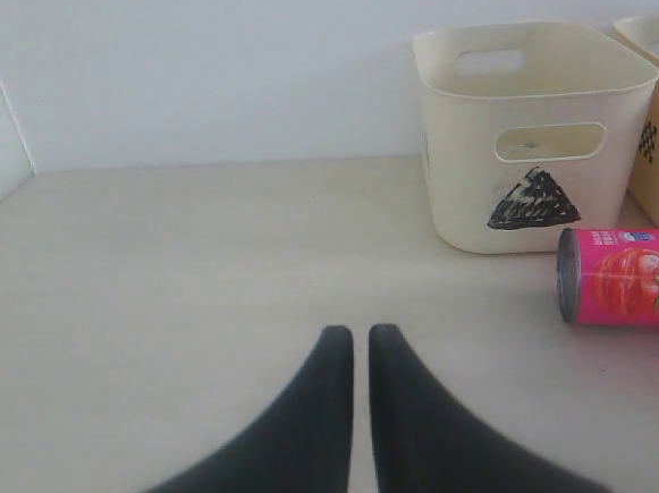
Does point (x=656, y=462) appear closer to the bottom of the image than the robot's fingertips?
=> Yes
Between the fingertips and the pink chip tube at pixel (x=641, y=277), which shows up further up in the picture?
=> The pink chip tube at pixel (x=641, y=277)
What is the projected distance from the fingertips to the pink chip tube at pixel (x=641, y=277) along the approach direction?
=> 22.6 cm
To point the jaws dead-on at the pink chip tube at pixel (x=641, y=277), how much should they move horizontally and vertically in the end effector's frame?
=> Right by 17.7 cm, down by 8.0 cm
